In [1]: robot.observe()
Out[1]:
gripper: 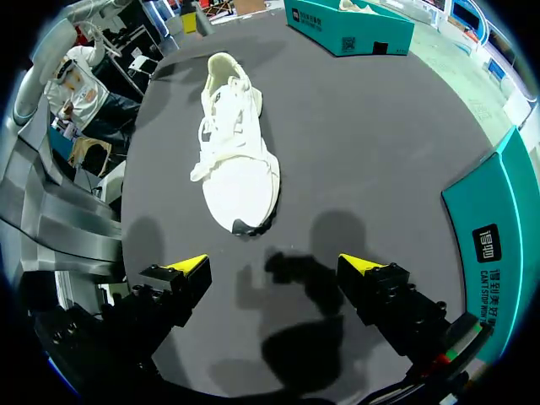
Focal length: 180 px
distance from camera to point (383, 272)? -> about 7.3 cm
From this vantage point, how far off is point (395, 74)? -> about 29.7 cm
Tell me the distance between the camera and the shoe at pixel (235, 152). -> about 19.5 cm
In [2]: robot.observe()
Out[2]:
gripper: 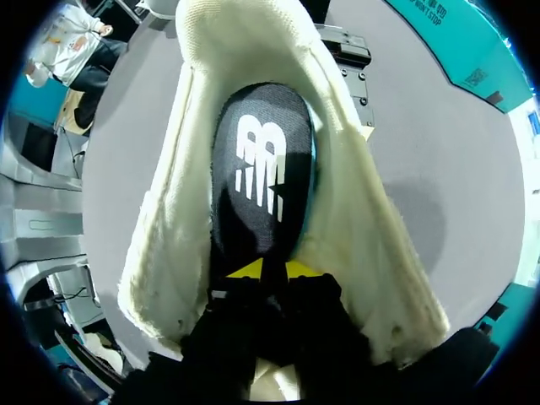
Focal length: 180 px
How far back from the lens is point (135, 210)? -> about 15.7 cm
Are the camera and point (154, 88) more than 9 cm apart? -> yes
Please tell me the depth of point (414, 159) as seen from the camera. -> about 12.4 cm
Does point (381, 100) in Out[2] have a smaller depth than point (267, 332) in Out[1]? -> yes
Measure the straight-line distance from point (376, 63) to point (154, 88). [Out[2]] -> about 27.5 cm
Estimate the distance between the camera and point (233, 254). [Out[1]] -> about 23.4 cm
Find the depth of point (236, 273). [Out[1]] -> about 22.4 cm
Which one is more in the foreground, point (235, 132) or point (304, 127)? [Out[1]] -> point (235, 132)
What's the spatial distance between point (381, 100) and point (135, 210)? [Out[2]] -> about 28.1 cm
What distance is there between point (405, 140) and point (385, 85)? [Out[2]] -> about 6.2 cm
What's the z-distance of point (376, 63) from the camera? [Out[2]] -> about 13.3 cm
